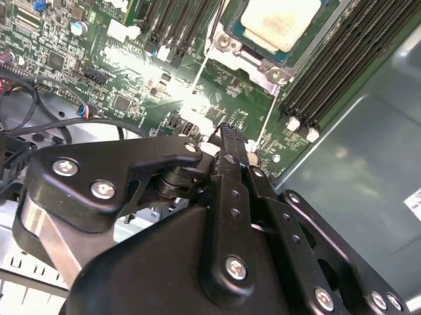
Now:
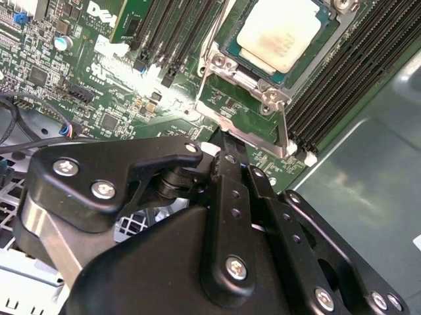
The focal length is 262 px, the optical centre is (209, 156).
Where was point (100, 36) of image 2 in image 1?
[112, 21]
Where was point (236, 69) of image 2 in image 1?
[240, 49]
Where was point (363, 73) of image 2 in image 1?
[363, 51]
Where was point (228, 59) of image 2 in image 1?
[233, 40]
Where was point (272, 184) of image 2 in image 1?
[276, 161]
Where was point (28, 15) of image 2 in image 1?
[47, 2]
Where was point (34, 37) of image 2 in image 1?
[52, 24]
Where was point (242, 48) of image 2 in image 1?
[246, 28]
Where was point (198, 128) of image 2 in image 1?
[206, 108]
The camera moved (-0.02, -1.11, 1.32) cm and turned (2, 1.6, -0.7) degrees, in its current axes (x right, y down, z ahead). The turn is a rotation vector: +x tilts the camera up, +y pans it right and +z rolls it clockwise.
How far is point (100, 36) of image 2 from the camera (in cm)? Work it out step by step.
Same point in image 1: (112, 21)
Lens distortion: small
Corrected for the turn = (112, 21) rotated by (-2, -1.6, 0.7) degrees = (107, 30)
Disparity in x = 107 - 100 = 7 px, too small to triangulate
Depth ≈ 17.5 cm
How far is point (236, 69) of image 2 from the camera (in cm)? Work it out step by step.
Same point in image 1: (240, 49)
Lens distortion: small
Corrected for the turn = (240, 49) rotated by (-2, -1.6, 0.7) degrees = (233, 60)
Disparity in y = 60 - 69 = -9 px, too small to triangulate
Depth ≈ 18.1 cm
